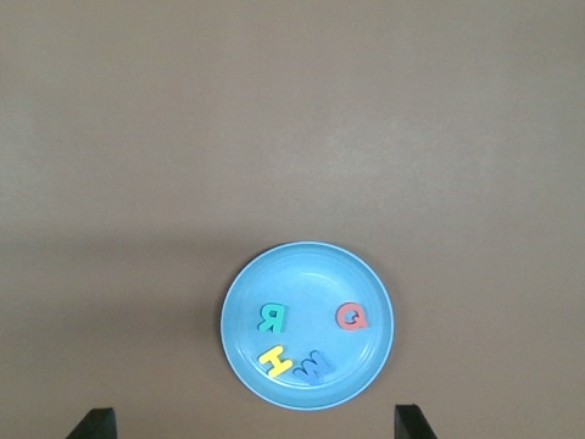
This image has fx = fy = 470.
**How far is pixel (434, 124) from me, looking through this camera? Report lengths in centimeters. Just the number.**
54.8

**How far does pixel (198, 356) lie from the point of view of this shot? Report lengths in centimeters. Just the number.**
55.6

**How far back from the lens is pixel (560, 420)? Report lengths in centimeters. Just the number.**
56.3

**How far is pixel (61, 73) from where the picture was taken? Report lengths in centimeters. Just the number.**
54.2

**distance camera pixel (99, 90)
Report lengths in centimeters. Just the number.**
54.3

